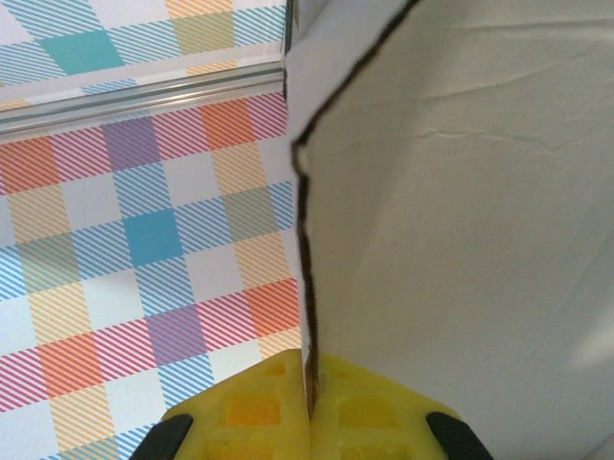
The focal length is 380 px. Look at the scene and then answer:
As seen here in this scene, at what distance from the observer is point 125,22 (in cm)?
50.3

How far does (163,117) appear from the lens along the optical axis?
0.69 metres

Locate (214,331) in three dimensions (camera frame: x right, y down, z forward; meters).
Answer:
(-0.154, 0.174, 0.656)

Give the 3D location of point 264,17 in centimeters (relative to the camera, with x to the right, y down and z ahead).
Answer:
(-5.7, -32.1, 56.2)

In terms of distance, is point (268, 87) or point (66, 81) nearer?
point (66, 81)

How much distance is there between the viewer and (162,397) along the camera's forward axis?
632 millimetres

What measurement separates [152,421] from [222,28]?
64.2 cm

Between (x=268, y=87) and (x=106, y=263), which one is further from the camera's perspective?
(x=268, y=87)

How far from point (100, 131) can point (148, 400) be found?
47.5cm

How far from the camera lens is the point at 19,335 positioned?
61.6 centimetres

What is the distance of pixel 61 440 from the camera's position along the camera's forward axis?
0.61 m

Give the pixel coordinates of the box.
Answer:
[480,192]

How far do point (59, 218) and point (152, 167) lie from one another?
178mm

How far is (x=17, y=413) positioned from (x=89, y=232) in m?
0.31

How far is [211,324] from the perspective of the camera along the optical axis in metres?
0.66

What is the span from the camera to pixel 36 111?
0.64 m

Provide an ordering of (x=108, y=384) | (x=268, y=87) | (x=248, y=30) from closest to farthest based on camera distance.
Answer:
(x=248, y=30) → (x=108, y=384) → (x=268, y=87)

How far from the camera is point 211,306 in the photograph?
25.98 inches
